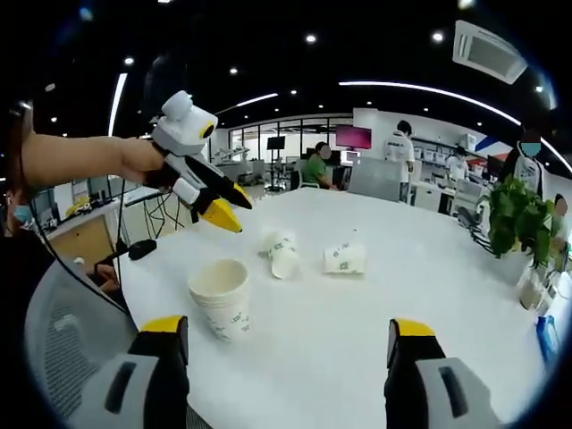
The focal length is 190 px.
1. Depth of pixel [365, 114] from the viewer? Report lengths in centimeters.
Looks like 409.2 centimeters.
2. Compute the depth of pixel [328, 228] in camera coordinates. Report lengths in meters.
Pixel [328, 228] sits about 0.600 meters away.
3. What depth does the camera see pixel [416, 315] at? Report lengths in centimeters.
Maybe 24.0 centimeters.
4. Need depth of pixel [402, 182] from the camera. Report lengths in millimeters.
Looks like 1990 millimeters.
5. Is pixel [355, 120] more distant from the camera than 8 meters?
no
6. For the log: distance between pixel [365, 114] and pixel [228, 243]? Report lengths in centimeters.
Just about 529.0 centimeters.
